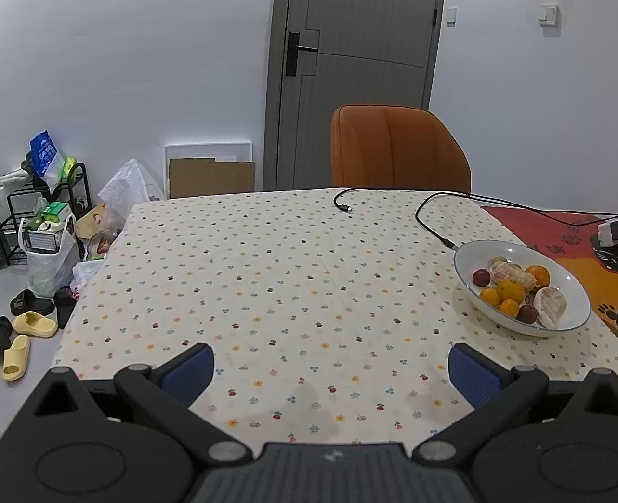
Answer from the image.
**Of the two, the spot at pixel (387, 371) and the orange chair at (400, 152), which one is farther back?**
Of the spot at pixel (387, 371) and the orange chair at (400, 152), the one sitting further away is the orange chair at (400, 152).

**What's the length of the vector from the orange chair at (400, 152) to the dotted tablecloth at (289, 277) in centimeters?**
The Euclidean distance from the orange chair at (400, 152) to the dotted tablecloth at (289, 277) measures 60.5 cm.

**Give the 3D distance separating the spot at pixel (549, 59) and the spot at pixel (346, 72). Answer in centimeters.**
The Euclidean distance from the spot at pixel (549, 59) to the spot at pixel (346, 72) measures 102.6 cm.

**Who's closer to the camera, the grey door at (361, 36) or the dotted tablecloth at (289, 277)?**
Between the grey door at (361, 36) and the dotted tablecloth at (289, 277), the one that comes first in depth is the dotted tablecloth.

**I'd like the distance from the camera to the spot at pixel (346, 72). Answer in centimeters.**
From the lens, the spot at pixel (346, 72) is about 168.3 cm away.

